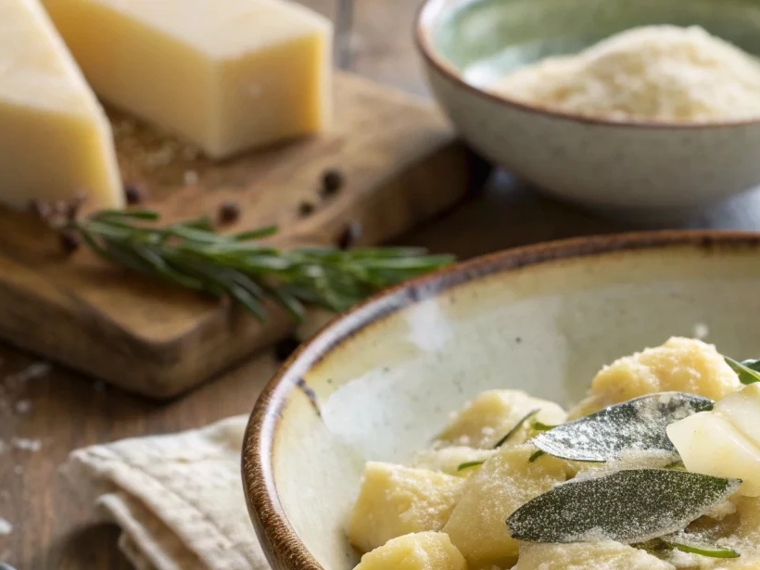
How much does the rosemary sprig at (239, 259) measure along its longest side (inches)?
4.9

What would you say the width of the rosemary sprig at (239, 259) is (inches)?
0.8

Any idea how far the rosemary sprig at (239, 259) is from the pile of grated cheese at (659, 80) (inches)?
5.8

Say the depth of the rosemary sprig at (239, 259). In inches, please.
26.0

